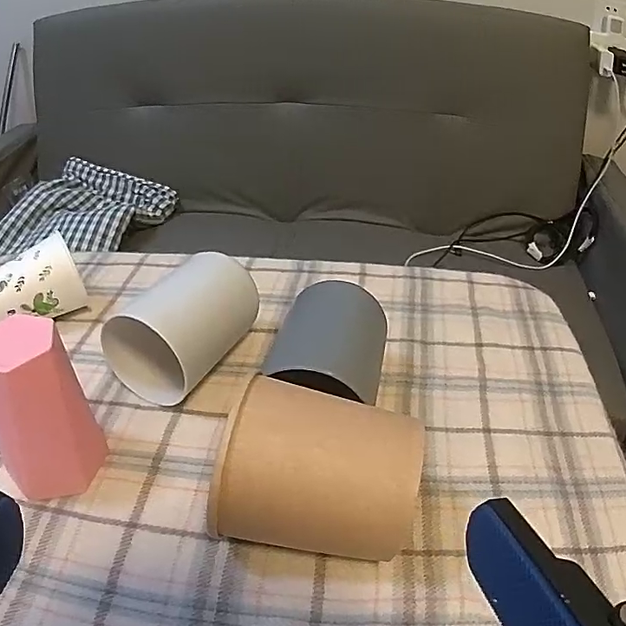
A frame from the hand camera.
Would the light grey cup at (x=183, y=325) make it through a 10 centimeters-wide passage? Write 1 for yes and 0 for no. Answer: 1
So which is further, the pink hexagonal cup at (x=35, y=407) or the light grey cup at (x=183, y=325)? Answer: My answer is the light grey cup.
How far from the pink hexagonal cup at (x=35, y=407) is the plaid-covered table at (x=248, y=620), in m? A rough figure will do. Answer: It comes to 0.15 meters.
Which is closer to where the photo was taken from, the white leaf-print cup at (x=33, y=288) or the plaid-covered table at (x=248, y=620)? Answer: The nearer one is the plaid-covered table.
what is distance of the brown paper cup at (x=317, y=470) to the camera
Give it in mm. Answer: I'd say 219 millimeters.
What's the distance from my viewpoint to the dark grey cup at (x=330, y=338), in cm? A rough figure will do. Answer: About 30 centimeters.
